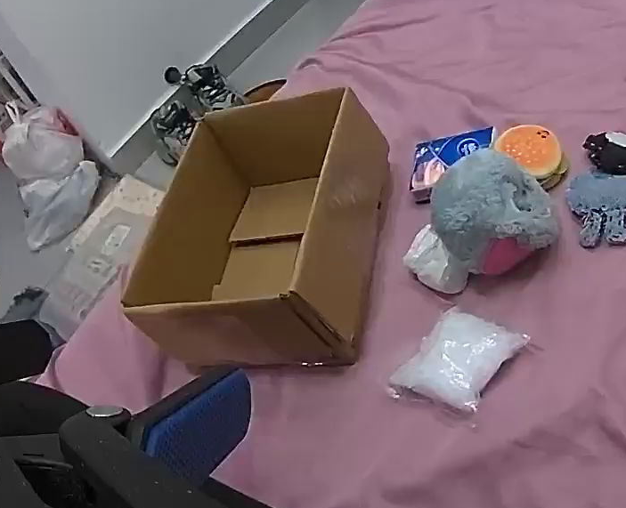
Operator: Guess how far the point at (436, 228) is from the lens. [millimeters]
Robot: The point at (436, 228) has a depth from the camera of 427 mm.
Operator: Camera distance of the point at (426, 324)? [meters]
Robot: The distance from the camera to the point at (426, 324) is 0.457 m.
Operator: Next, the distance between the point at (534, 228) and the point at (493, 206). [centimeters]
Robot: The distance from the point at (534, 228) to the point at (493, 206) is 3.0 cm.
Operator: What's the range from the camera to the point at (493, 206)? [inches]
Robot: Seen from the camera, the point at (493, 206) lies at a depth of 15.6 in.
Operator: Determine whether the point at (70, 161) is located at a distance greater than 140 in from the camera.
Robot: no
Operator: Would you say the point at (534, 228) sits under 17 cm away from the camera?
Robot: no
